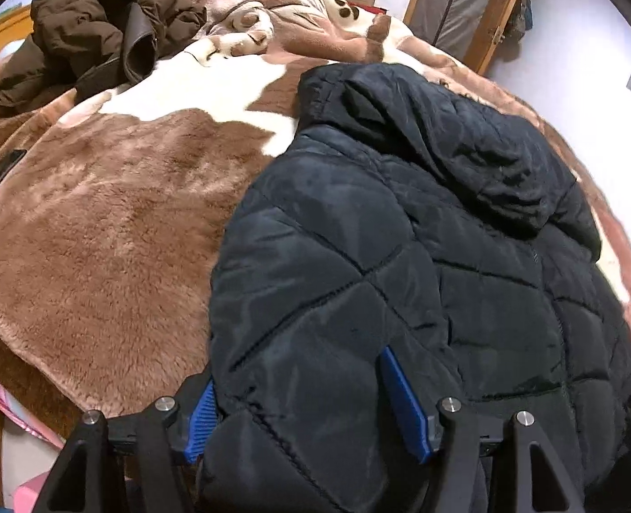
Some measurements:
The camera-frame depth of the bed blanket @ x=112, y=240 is 14 centimeters.
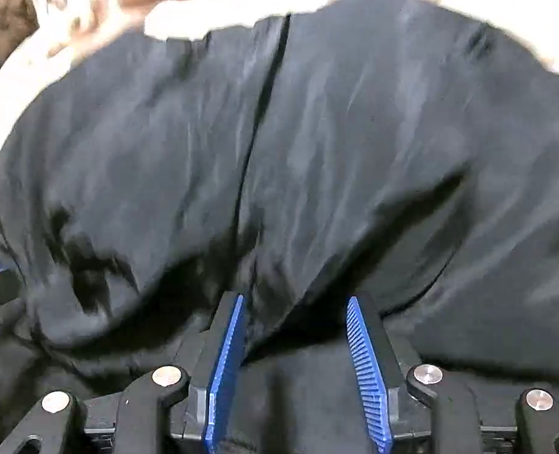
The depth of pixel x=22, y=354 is 20 centimeters.
